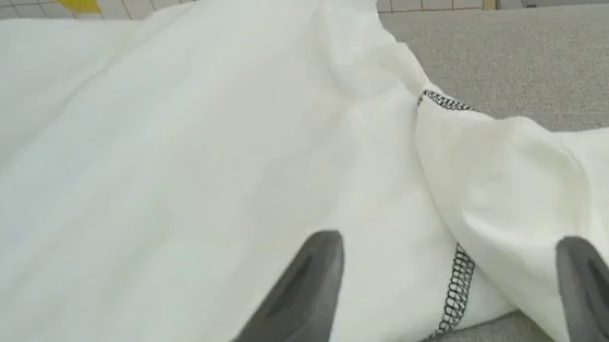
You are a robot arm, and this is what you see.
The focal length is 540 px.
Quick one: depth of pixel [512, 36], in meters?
0.312 m.
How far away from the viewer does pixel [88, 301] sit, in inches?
7.9 in.
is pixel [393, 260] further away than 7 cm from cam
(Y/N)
Y.
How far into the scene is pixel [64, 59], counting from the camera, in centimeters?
32.3 cm.
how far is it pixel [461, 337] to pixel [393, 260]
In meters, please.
0.034 m.
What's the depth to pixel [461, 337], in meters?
0.168 m.
